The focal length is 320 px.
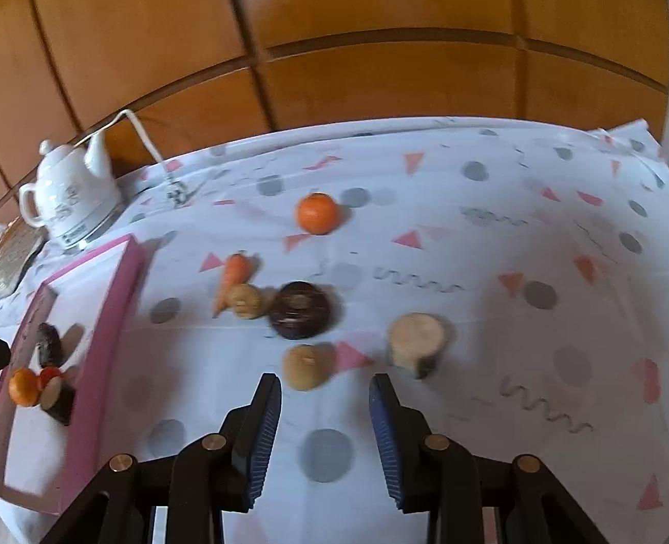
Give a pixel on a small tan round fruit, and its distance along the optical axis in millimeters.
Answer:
(307, 367), 173 millimeters

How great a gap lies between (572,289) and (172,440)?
1.022ft

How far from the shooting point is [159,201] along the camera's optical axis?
42.8 centimetres

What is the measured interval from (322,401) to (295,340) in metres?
0.050

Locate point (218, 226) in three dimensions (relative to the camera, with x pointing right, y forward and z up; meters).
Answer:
(-0.125, 0.326, 0.051)

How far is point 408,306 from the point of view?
218 millimetres

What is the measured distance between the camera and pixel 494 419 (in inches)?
5.84

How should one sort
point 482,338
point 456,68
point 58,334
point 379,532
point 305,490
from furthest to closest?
1. point 456,68
2. point 58,334
3. point 482,338
4. point 305,490
5. point 379,532

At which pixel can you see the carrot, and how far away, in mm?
(232, 276), 250 mm

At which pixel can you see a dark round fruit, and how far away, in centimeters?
(301, 310), 20.2 centimeters

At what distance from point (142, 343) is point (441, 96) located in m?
0.481

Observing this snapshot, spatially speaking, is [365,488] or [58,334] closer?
[365,488]

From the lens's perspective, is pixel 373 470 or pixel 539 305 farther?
pixel 539 305

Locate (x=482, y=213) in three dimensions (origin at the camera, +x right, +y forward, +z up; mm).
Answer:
(145, 282, 59)

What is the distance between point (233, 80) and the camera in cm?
39.4

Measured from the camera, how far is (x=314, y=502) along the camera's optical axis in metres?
0.130

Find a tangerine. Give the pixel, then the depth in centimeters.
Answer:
(317,212), 27.7 centimeters

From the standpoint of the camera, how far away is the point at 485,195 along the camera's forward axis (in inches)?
11.79

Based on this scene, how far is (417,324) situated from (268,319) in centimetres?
9.7

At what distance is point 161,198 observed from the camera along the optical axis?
433 millimetres

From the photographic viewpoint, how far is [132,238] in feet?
0.985
